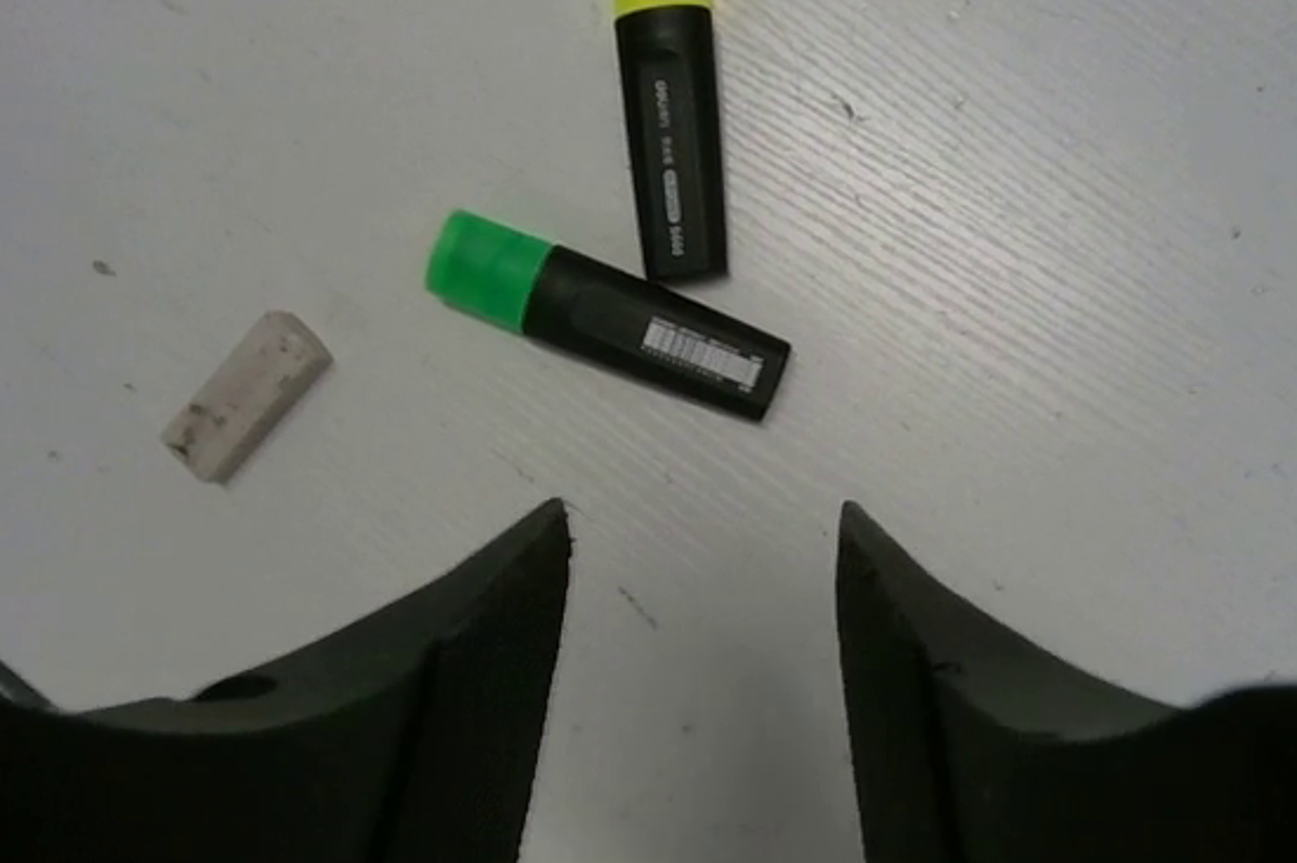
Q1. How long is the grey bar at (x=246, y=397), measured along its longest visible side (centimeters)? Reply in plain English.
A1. Physically, the grey bar at (x=246, y=397) is about 5.6 cm in length.

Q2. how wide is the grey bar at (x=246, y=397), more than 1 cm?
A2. yes

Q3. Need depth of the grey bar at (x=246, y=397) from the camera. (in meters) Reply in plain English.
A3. The camera sees the grey bar at (x=246, y=397) at a depth of 0.275 m.

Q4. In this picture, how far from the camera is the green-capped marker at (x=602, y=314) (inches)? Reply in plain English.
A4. The distance between the lens and the green-capped marker at (x=602, y=314) is 10.1 in.

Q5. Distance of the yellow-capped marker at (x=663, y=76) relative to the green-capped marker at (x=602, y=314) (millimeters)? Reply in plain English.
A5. The estimated distance from the yellow-capped marker at (x=663, y=76) to the green-capped marker at (x=602, y=314) is 67 mm.

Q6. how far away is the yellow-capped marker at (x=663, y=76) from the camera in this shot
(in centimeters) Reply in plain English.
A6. The yellow-capped marker at (x=663, y=76) lies at roughly 25.2 cm from the camera.

